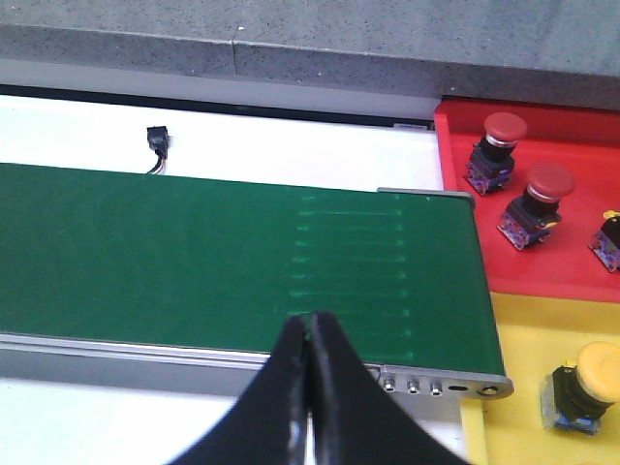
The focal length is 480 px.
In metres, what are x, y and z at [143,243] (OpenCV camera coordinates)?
(-0.119, 0.016, 0.349)

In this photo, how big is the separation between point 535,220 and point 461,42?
204 millimetres

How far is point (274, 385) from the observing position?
0.266ft

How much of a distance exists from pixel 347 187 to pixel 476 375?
0.800 feet

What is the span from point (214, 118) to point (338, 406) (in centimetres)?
51.5

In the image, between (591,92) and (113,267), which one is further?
(591,92)

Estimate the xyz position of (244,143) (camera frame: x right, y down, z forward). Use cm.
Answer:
(-6.9, -8.6, 52.7)

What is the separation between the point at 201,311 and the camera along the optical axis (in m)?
0.314

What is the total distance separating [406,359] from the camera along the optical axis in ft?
0.969

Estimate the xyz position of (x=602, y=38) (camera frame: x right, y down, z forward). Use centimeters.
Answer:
(31.1, -19.3, 50.6)

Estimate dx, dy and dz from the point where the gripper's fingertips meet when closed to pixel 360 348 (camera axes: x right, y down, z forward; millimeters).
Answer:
(31, 48, 183)

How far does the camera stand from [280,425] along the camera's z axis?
69 millimetres

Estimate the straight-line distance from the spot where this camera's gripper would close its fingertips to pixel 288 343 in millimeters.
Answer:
23

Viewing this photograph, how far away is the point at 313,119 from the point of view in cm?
55.9

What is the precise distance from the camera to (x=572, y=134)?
52.3 centimetres

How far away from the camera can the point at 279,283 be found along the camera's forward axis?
0.330 meters

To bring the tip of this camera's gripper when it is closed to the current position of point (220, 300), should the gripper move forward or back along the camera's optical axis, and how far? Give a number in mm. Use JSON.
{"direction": "forward", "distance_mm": 203}

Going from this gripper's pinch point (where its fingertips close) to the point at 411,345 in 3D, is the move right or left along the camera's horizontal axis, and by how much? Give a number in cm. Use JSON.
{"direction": "right", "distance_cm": 6.3}

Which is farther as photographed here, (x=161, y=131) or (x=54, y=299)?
(x=161, y=131)

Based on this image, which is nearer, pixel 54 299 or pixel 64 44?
pixel 54 299

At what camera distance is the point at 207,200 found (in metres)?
0.378

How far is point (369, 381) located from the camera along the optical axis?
0.271 feet

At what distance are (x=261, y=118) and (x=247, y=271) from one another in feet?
0.889

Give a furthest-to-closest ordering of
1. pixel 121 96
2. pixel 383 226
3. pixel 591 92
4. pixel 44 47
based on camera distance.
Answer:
pixel 121 96 → pixel 44 47 → pixel 591 92 → pixel 383 226

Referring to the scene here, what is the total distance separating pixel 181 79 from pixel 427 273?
0.358m

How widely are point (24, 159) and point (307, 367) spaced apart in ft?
1.702

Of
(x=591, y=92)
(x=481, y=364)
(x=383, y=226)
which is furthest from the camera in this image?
(x=591, y=92)
